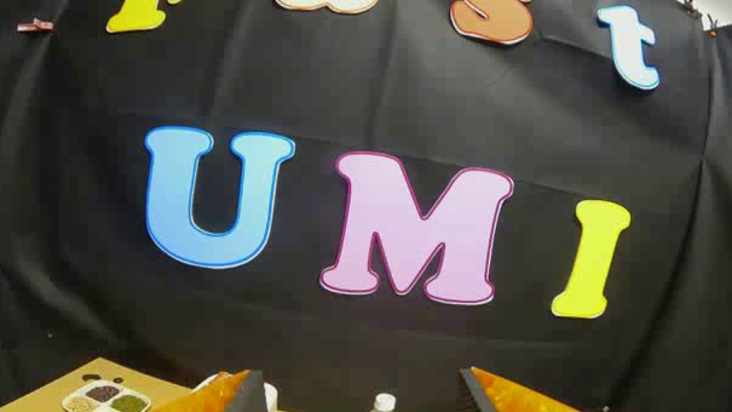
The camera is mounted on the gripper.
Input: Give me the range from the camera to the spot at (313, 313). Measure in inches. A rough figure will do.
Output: 31in
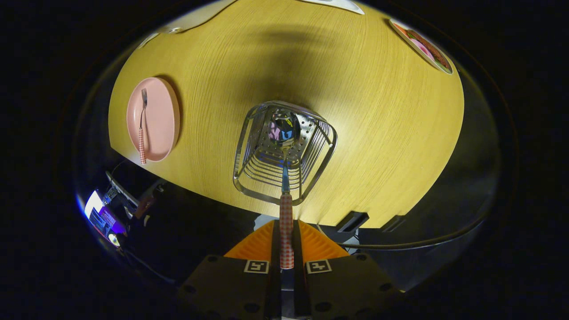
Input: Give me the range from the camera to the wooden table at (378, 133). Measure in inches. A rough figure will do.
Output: 8in
